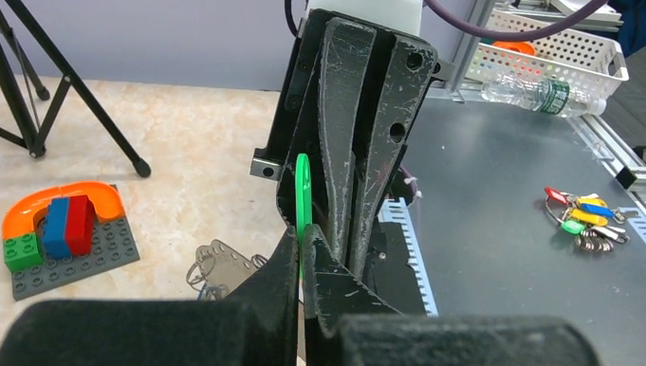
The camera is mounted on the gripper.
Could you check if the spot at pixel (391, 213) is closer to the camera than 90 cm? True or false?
True.

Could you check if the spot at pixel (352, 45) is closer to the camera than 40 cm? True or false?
True.

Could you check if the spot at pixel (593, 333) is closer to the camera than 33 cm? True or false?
False.

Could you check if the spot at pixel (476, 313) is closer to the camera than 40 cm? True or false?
False.

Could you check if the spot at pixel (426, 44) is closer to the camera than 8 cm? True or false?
False.

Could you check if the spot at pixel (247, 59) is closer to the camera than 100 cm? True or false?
True.

